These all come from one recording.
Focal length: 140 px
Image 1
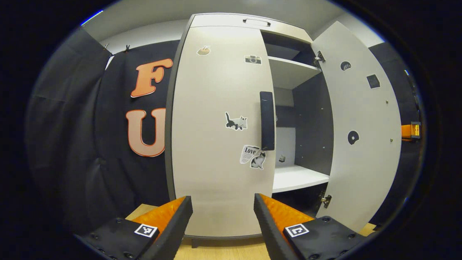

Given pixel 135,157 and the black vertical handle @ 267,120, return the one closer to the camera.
The black vertical handle @ 267,120 sits closer.
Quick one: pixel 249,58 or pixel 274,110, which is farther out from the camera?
Pixel 249,58.
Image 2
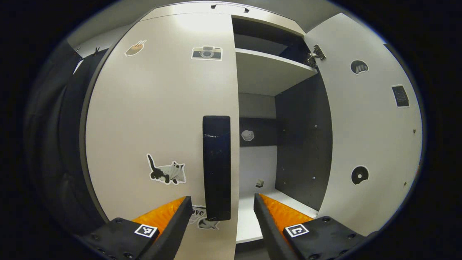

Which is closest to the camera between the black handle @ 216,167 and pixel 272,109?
The black handle @ 216,167, by the look of it.
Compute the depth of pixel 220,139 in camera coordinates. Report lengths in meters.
0.137 m or so.
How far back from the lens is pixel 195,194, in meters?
It's about 0.161 m away.
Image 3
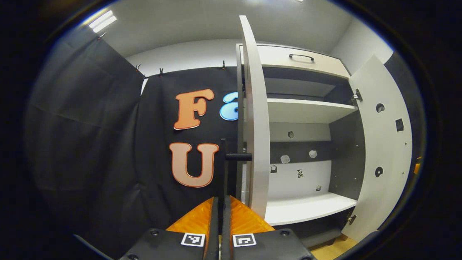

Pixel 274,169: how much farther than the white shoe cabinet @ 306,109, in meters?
Pixel 274,169 is farther by 0.047 m.
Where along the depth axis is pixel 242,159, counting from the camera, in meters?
Its depth is about 0.114 m.
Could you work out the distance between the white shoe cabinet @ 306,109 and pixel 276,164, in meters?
The distance is about 0.110 m.
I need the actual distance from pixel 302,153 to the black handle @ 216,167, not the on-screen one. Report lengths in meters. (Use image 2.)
Somewhere around 0.331 m.
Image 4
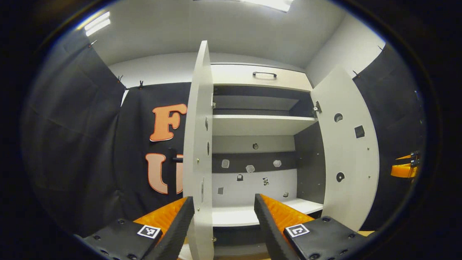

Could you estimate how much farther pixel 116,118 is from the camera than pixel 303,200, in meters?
by 0.056 m
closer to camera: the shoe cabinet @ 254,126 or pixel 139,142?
The shoe cabinet @ 254,126, by the look of it.
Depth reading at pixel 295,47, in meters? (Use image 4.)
Around 0.440 m.
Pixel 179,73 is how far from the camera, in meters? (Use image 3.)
The depth is 0.256 m.
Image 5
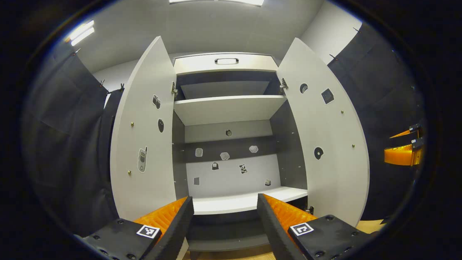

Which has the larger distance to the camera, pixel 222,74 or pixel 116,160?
My answer is pixel 222,74.
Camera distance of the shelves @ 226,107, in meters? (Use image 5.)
It's roughly 0.183 m from the lens.
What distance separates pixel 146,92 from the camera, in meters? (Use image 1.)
Somewhere near 0.685 m.
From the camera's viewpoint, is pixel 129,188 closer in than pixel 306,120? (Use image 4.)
No
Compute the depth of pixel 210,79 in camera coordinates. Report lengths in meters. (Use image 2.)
Pixel 210,79 sits about 0.179 m away.
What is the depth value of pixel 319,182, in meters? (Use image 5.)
0.104 m.
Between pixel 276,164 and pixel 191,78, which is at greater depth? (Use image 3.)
The more distant is pixel 191,78.
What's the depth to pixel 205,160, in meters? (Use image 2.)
That's 0.134 m.
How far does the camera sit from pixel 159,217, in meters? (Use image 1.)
That's 0.080 m.
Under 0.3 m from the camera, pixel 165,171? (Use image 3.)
Yes
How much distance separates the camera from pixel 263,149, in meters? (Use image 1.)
Roughly 0.278 m from the viewpoint.
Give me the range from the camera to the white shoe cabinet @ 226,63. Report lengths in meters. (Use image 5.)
0.181 m from the camera.
